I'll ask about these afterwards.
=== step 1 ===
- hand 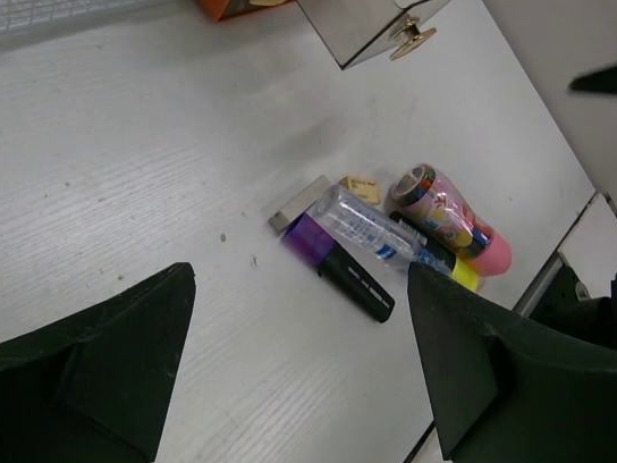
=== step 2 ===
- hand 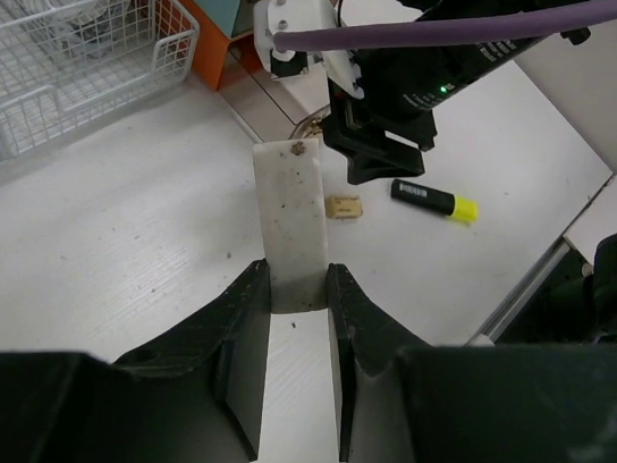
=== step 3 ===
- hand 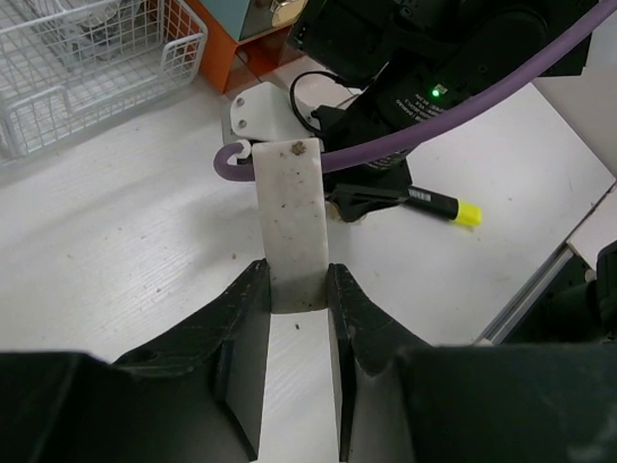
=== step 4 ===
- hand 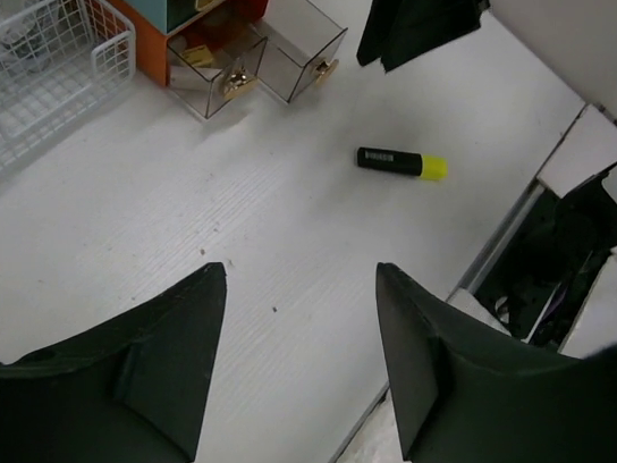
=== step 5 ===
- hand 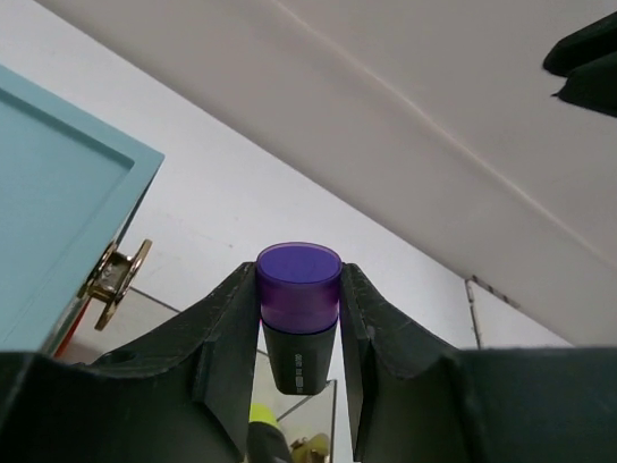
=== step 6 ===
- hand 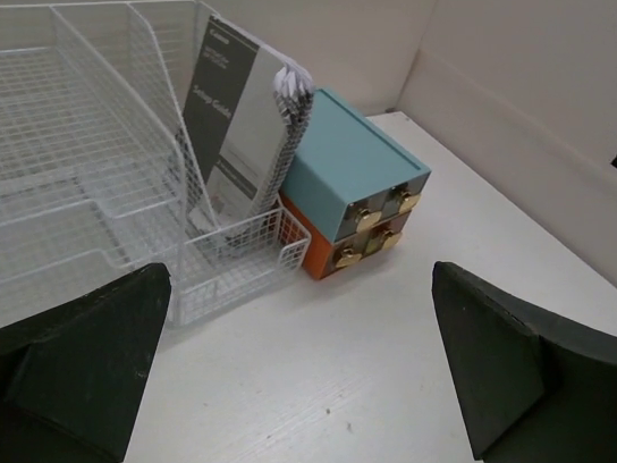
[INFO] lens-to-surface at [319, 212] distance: 548 millimeters
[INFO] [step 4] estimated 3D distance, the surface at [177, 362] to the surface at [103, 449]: 32 millimeters
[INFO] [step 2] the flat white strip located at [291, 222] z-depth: 137 millimeters
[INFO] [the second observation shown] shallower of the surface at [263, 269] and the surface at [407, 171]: the surface at [263, 269]
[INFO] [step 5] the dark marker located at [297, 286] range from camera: 127 millimeters
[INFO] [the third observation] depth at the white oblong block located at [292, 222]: 137 millimeters
